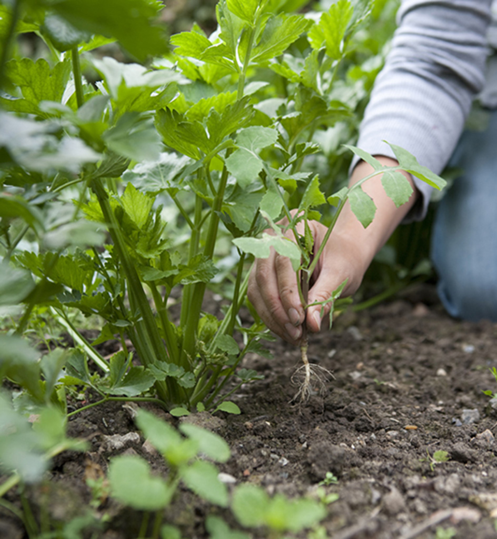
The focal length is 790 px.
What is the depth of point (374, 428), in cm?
60.5
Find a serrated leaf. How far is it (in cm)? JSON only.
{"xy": [158, 173], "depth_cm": 59.1}
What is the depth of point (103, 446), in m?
0.538
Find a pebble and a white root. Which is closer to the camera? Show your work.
Pebble: at (119, 441), depth: about 54.8 cm
White root: at (310, 378), depth: about 64.4 cm
Depths: 54.8 < 64.4
Closer: pebble
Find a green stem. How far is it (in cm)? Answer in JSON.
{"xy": [121, 400], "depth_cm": 54.6}
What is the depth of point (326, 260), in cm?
60.4
